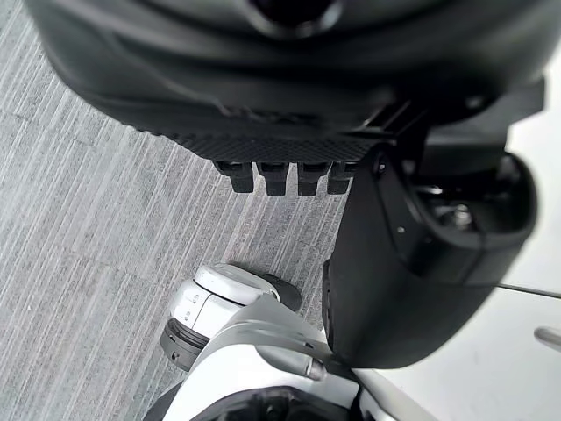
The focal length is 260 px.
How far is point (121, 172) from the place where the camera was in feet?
1.93

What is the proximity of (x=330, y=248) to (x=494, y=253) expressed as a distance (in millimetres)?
573

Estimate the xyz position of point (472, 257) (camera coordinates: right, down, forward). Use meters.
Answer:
(0.032, 0.006, 0.047)

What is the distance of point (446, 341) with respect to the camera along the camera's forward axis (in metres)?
0.06

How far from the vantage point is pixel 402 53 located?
4.1 centimetres

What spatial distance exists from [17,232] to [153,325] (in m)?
0.37

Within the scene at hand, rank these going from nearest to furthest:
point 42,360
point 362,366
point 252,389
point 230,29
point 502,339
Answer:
point 230,29 → point 362,366 → point 252,389 → point 502,339 → point 42,360

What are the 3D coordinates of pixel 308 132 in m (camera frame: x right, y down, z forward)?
(0.004, -0.022, 0.060)

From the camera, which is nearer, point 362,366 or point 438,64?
point 438,64

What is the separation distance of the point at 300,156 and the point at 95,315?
70.4 centimetres

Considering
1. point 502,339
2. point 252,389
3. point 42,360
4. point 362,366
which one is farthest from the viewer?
point 42,360

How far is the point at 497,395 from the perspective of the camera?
183 millimetres

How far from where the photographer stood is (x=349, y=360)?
7.9cm

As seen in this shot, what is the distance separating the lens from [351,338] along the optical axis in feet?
0.25

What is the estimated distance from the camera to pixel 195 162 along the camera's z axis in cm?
60.1

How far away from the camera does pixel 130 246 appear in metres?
0.59

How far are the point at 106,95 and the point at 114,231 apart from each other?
65.0cm

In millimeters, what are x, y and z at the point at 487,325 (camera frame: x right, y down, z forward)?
(157, 81, 211)

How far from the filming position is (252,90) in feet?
0.16

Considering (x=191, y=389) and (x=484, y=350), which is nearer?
(x=191, y=389)

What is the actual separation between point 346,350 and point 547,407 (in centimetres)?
16.7

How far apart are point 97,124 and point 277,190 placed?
26.13 inches

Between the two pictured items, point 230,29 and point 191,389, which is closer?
point 230,29
